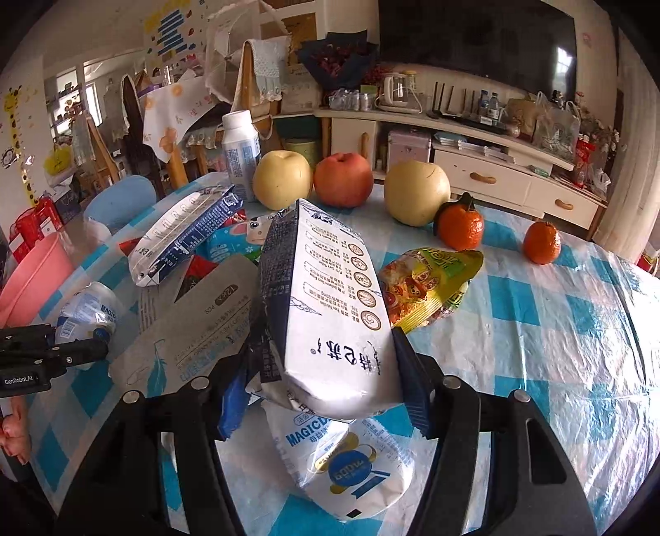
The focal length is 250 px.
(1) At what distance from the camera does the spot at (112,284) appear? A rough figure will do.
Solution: ~233 mm.
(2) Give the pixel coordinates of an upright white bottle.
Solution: (241,153)
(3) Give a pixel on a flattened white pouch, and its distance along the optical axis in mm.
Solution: (347,458), 106 mm
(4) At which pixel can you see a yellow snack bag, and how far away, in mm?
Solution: (429,285), 169 mm
